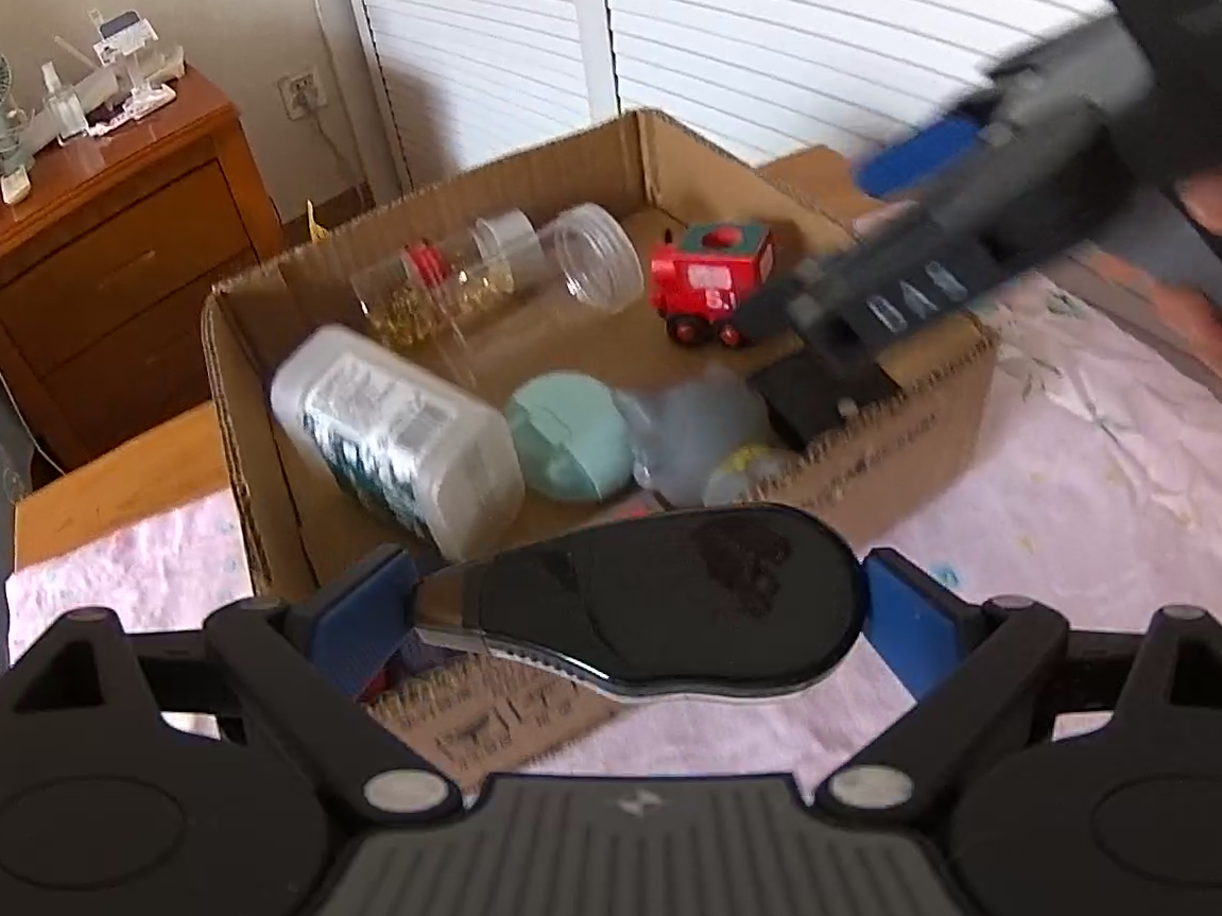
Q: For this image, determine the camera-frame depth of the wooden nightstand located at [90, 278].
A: ~87.0 centimeters
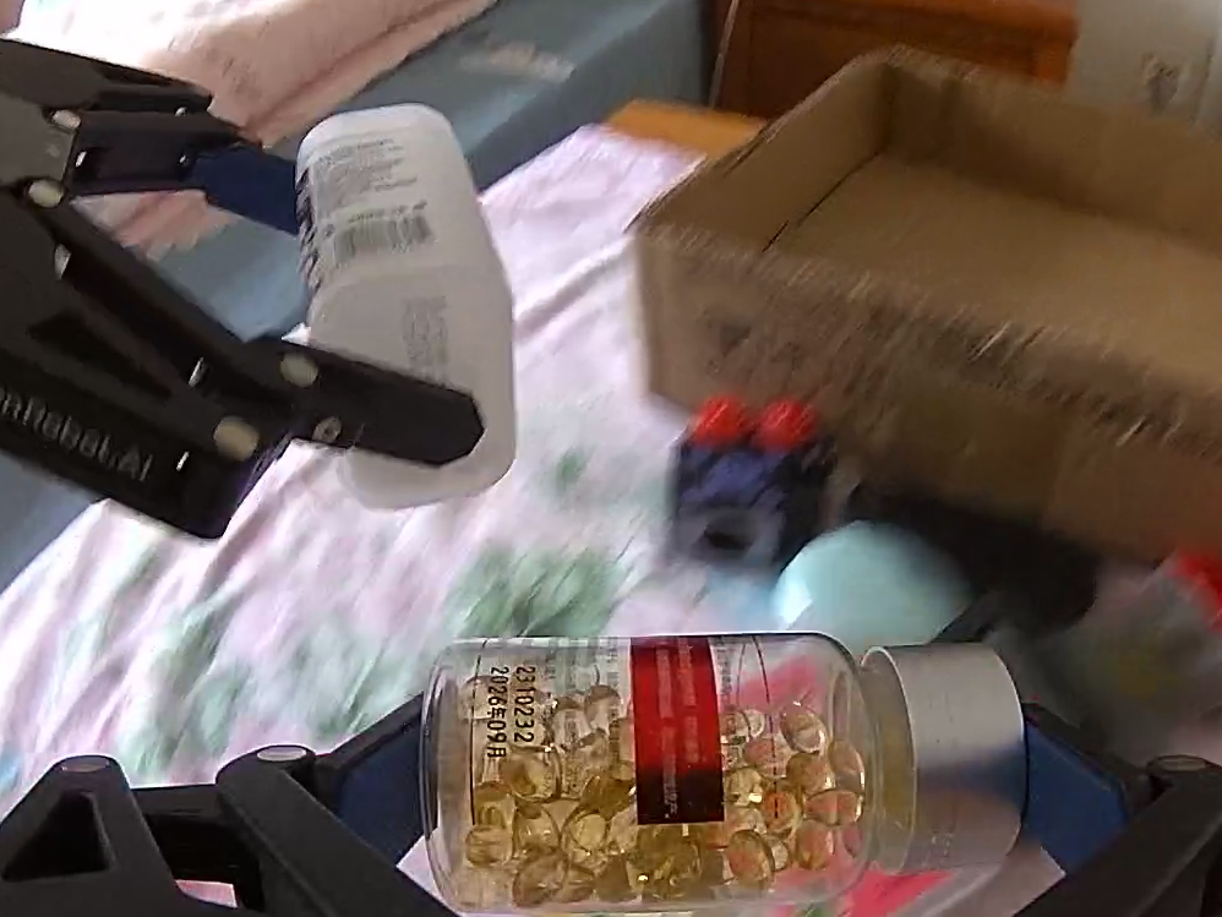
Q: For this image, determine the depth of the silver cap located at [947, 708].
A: ~12.0 centimeters
